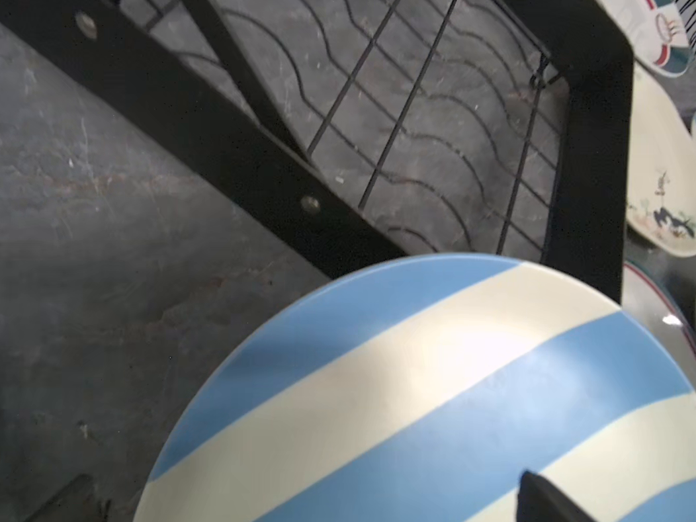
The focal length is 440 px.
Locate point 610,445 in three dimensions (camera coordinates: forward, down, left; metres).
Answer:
(0.160, 0.057, -0.087)

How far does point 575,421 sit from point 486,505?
0.131 feet

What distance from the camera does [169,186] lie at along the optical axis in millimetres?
200

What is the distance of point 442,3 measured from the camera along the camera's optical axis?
0.313 m

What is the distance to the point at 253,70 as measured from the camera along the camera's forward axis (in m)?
0.139

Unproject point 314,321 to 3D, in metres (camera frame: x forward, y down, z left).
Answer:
(0.129, 0.016, 0.010)

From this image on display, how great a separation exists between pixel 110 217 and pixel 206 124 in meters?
0.064

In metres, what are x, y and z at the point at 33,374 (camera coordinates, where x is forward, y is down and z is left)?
(0.156, 0.039, 0.116)

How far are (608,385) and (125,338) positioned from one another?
17.9 cm

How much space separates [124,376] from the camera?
17.2 cm

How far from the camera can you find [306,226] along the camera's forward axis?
18.1 cm

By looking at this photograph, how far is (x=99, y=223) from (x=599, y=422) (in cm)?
20.1

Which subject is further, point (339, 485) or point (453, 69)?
point (453, 69)

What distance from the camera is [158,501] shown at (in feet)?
0.387

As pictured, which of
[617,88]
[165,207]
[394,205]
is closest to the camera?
[165,207]

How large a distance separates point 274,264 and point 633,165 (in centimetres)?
37.8

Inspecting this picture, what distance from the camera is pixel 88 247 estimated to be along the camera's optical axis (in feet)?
0.574

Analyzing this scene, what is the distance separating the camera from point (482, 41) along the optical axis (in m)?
0.327

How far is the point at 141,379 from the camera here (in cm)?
17.5

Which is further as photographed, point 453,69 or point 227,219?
point 453,69

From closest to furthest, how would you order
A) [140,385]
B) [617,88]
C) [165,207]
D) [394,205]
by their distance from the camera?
1. [140,385]
2. [165,207]
3. [394,205]
4. [617,88]

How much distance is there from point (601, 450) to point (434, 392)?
64mm

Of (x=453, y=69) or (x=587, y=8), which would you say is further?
(x=587, y=8)
